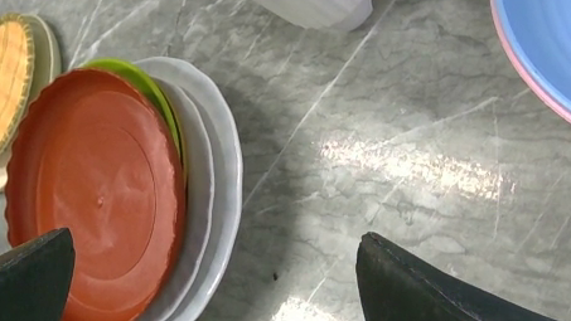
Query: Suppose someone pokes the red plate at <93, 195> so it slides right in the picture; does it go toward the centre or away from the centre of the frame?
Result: toward the centre
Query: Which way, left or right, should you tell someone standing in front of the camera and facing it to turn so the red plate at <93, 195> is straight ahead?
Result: right
